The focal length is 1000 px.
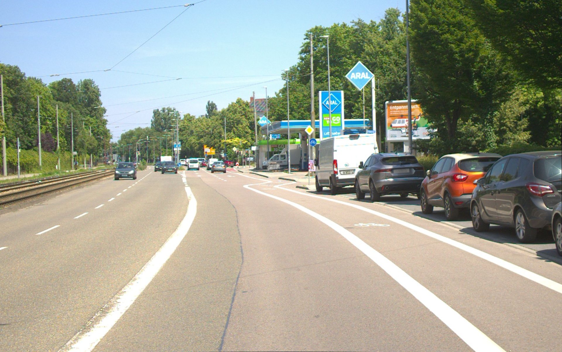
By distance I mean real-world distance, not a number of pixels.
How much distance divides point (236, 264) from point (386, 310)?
4.38m

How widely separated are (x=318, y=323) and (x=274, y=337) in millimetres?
926

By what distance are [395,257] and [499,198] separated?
4531 millimetres

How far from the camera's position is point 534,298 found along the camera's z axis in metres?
11.4

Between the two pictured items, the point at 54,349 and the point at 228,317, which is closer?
the point at 54,349

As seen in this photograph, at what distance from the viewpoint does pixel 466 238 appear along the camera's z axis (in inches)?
777

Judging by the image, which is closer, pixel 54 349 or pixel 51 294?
pixel 54 349

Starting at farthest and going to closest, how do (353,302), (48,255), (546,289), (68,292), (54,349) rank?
(48,255) → (546,289) → (68,292) → (353,302) → (54,349)

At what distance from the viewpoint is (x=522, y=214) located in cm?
1788

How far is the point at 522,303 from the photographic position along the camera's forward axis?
10.9 m

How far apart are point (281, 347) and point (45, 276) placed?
584 centimetres

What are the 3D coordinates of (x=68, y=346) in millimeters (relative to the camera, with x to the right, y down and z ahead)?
(-1667, 1368, 7953)

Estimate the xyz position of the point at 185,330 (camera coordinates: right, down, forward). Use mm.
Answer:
(-829, 1377, 8833)

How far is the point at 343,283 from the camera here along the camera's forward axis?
12.3 metres

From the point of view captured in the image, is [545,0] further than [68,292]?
Yes

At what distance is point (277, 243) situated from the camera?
1785 cm

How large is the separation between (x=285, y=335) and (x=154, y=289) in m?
3.20

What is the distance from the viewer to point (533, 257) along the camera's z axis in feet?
53.7

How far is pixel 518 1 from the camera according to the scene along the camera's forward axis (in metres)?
27.6

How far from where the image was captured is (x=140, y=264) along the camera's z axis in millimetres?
14135

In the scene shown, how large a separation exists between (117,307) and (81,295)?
1070mm

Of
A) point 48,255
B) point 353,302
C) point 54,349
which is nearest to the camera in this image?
point 54,349

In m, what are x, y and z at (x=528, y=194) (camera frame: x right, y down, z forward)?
(4.44, 0.39, 17.85)
